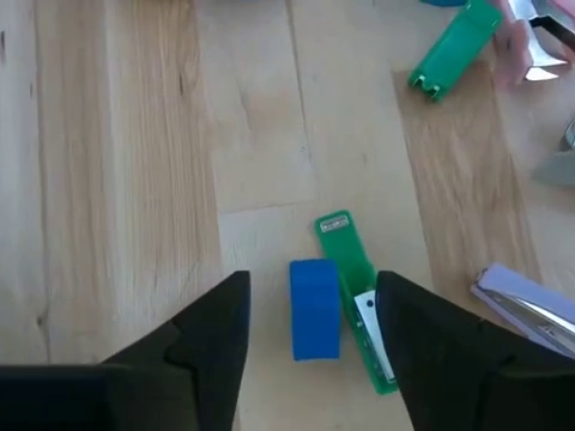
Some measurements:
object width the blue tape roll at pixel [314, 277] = 0.018 m
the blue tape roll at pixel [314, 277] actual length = 0.036 m
